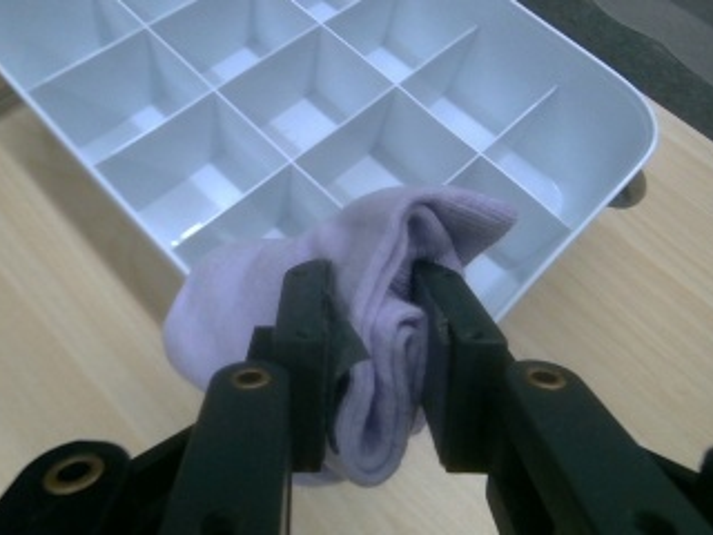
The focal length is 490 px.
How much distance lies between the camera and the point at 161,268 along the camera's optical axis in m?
0.27

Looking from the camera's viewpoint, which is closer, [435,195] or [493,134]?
[435,195]

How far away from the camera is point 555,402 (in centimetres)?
6.6

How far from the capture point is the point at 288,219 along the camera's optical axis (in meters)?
0.29

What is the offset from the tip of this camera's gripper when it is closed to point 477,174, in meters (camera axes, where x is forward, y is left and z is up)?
(0.157, -0.065, 0.059)

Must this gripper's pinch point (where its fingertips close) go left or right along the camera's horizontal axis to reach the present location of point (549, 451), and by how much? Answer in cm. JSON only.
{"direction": "right", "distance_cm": 2.2}

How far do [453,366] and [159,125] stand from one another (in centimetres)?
22.1

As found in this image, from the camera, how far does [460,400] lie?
0.08 m

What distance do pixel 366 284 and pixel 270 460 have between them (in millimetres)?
43

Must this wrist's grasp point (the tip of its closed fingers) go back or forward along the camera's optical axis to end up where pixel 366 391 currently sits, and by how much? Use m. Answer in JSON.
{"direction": "back", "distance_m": 0.030}

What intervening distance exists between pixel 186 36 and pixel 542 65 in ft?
0.70

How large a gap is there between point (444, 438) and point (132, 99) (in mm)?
297

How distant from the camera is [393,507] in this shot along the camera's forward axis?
0.24m

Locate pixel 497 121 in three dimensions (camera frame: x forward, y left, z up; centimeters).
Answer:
(32.8, -9.3, 9.7)

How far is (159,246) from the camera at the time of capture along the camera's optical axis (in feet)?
0.63

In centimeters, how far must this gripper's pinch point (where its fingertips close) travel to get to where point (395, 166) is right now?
21.4

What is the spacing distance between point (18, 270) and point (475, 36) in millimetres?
304

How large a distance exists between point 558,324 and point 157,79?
286 mm

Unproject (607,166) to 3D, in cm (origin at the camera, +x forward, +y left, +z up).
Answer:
(27.9, -13.9, 5.7)

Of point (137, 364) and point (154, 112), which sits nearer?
point (137, 364)

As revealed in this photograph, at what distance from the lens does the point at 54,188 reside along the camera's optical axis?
11.04 inches

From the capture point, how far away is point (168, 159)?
0.871 feet

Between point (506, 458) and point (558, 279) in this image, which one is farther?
point (558, 279)

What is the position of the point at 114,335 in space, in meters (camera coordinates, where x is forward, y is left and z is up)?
(0.254, 0.132, -0.037)

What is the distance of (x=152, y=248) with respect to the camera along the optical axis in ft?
0.90

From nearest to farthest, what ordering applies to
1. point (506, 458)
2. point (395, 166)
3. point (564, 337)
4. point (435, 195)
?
point (506, 458) < point (435, 195) < point (564, 337) < point (395, 166)

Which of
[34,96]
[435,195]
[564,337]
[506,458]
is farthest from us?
[564,337]
